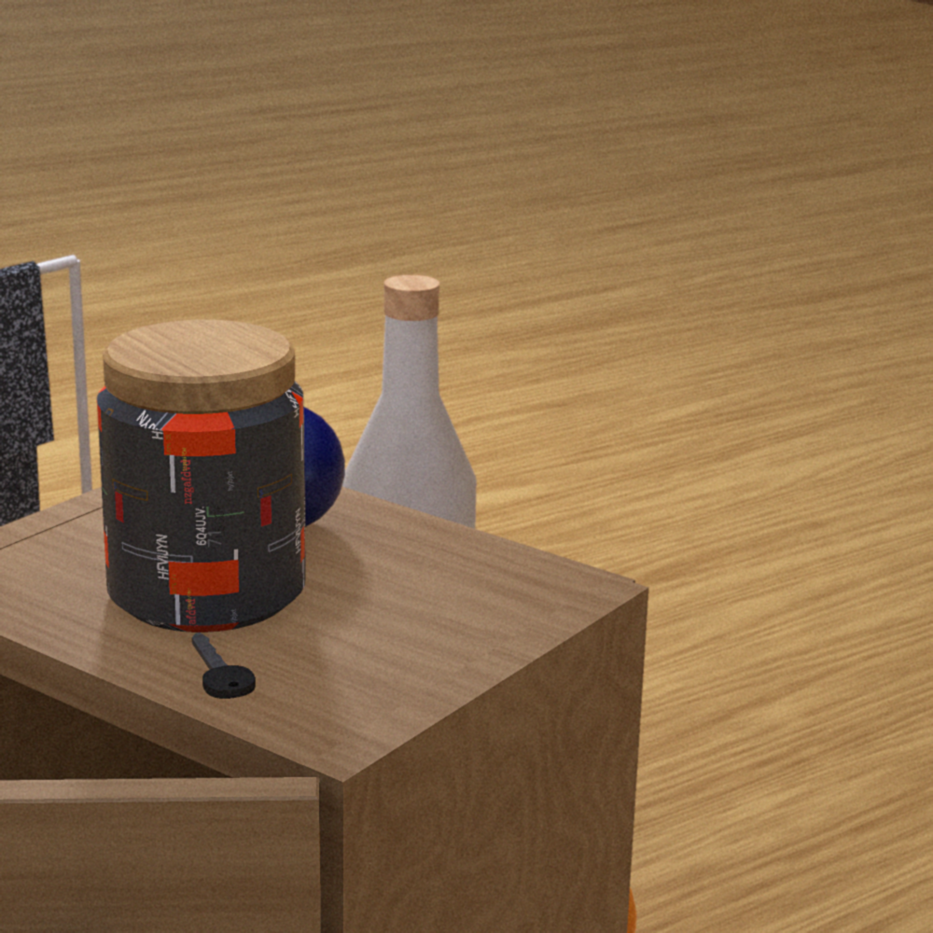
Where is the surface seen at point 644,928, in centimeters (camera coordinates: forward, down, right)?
(100.1, 24.2, 9.3)

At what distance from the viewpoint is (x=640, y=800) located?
1.117 metres

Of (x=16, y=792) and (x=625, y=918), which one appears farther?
(x=625, y=918)

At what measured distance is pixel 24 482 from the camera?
1.186 m

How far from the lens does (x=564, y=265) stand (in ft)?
7.135

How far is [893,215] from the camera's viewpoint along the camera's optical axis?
2.425 metres

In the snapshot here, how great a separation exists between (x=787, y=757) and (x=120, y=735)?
17.58 inches

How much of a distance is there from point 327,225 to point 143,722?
1.658 m

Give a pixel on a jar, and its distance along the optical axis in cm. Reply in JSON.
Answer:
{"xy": [201, 474], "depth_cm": 71.8}

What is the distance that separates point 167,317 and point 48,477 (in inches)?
17.18

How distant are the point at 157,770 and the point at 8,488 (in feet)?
1.002

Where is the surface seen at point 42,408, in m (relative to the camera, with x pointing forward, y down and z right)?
(1.159, -0.035, -0.257)

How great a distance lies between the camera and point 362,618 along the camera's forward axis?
764 mm

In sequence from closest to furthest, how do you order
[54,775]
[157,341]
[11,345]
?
[157,341] < [54,775] < [11,345]

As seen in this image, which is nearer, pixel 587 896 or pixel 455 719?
pixel 455 719

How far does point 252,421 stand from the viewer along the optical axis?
0.719 m

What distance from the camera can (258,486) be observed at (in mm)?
729

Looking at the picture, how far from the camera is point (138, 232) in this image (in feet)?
7.433
